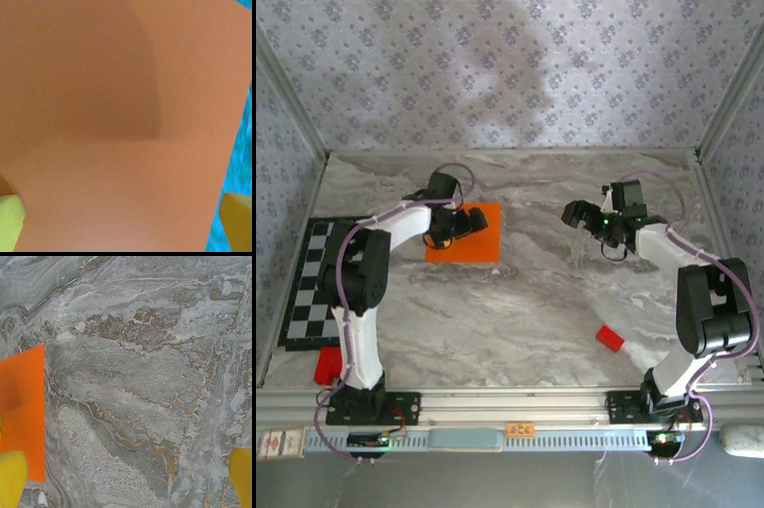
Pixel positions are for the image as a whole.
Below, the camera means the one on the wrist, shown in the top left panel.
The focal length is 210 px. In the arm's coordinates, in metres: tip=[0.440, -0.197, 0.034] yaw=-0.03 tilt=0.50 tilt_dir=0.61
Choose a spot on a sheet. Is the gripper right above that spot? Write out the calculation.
Sheet: at (103, 106)
Spot straight below the gripper: (105, 189)
Offset right in the picture ≈ -0.001 m
Offset up in the picture ≈ 0.044 m
Picture right, in the arm's axes = (cos(yaw), sin(yaw)) = (cos(-0.03), sin(-0.03)) = (1.000, -0.030)
Picture up, in the arm's axes = (-sin(yaw), cos(yaw)) = (0.030, 1.000)
Move = offset right × picture right + offset up × picture up = -0.001 × (1.000, -0.030) + 0.044 × (0.030, 1.000) = (0.000, 0.044) m
New position = tip + move = (0.440, -0.197) + (0.000, 0.044) = (0.440, -0.153) m
Distance to move = √(0.000² + 0.044²) = 0.044 m
Lined up (within 0.02 m)? 0.044 ≥ 0.02, so no
